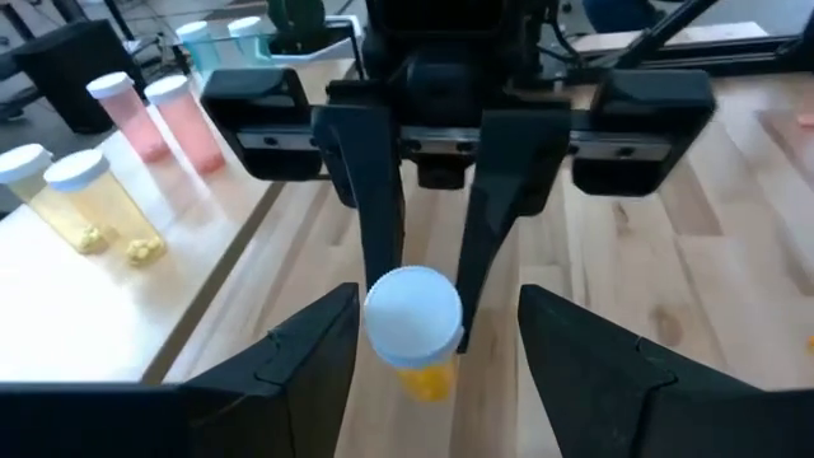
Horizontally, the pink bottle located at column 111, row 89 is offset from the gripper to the left.
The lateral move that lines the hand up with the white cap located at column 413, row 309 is one centimetre left.
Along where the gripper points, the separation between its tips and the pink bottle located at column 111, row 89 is twenty centimetres.
